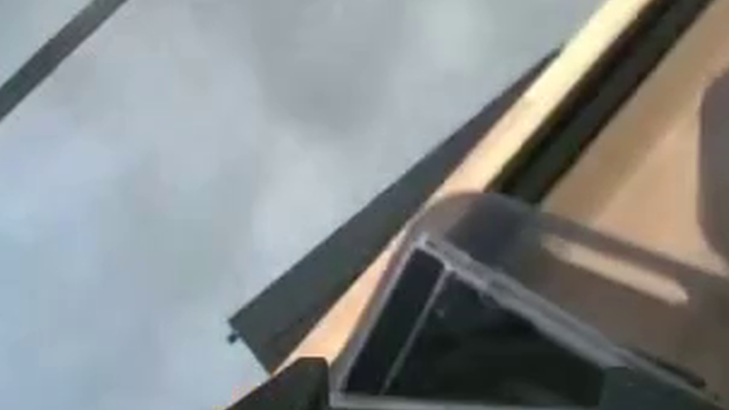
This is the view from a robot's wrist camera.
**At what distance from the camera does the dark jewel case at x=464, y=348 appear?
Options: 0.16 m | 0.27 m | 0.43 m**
0.27 m

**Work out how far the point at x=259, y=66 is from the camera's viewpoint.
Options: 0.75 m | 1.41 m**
1.41 m

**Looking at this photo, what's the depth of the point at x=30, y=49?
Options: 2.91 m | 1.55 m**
1.55 m

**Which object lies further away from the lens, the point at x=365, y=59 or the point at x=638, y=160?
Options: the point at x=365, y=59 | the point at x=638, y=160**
the point at x=365, y=59

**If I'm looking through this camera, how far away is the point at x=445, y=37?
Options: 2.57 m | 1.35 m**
1.35 m

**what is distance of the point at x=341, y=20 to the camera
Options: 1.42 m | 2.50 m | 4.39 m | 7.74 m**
1.42 m

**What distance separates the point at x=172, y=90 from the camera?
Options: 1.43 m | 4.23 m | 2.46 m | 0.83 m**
1.43 m

